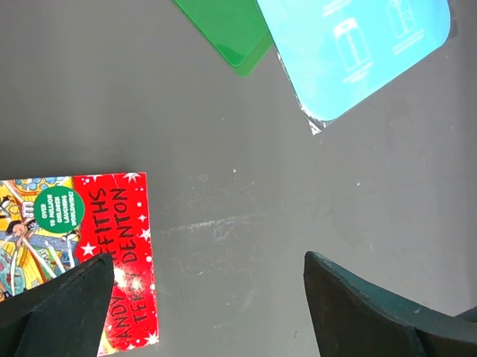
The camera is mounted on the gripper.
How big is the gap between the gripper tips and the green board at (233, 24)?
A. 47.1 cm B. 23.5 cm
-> B.
